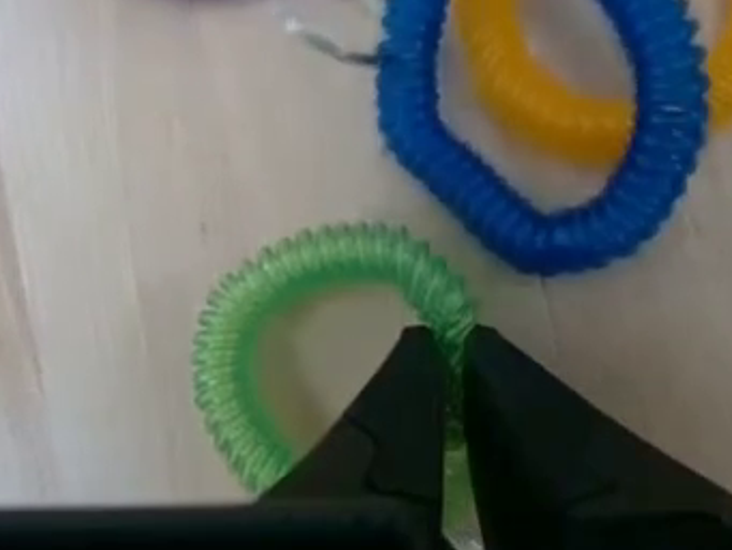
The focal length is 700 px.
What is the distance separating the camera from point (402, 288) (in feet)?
0.36

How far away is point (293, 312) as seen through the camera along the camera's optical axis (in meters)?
0.12

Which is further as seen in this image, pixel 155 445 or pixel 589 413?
pixel 155 445

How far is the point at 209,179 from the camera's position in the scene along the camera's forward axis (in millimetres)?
124

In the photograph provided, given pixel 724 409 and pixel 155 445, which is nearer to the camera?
pixel 724 409

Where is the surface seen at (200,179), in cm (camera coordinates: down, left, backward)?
(-1.7, 2.9, -12.4)

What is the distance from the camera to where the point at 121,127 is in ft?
0.42

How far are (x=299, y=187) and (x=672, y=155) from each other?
0.194ft

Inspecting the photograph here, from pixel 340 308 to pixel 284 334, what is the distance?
0.01m

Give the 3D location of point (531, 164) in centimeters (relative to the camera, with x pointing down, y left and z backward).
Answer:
(-1.8, -2.6, -10.9)

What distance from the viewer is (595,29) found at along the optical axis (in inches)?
4.23

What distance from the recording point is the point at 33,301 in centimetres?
13.5

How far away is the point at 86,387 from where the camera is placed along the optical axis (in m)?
0.13

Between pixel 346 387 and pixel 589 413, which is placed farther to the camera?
pixel 346 387

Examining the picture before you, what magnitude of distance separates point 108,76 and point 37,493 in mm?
79

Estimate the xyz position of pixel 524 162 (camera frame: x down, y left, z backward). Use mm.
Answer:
(-18, -25, -110)

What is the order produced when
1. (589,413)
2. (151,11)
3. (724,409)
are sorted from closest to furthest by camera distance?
(589,413) → (724,409) → (151,11)

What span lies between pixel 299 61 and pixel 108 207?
0.04 metres

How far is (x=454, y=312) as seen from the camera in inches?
4.23

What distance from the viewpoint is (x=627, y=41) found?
0.10 m

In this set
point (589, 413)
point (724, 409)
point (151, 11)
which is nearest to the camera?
point (589, 413)

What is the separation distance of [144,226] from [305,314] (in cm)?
3.5
